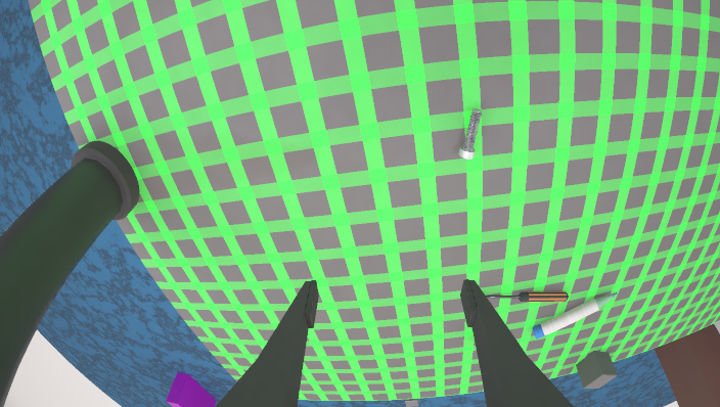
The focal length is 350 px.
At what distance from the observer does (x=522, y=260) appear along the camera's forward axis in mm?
334

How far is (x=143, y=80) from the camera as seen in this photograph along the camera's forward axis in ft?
0.82

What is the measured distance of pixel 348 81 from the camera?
245mm

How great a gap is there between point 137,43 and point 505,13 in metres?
0.29

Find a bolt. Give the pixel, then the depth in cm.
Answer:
(470, 135), 25.2 cm

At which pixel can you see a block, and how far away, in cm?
(595, 369), 42.2 cm

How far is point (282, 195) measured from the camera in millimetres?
307

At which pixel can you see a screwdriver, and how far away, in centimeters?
(537, 297), 35.2 centimeters

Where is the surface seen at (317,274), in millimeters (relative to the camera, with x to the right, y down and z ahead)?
(-45, 75, 362)

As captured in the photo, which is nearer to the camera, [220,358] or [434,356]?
[434,356]

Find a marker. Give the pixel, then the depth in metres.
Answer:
(571, 316), 0.369 metres

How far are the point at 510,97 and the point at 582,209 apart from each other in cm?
14.4

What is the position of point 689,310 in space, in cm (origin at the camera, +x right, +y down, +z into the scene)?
(57.4, 19.5, 39.4)

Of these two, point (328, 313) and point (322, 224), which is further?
point (328, 313)

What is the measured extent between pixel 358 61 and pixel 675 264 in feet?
1.57

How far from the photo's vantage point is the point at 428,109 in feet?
0.83

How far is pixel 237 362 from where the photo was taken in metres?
0.50

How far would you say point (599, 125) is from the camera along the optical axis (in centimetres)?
24.4

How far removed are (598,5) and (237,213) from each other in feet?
1.19

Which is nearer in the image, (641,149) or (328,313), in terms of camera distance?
(641,149)

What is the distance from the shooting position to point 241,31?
0.23m
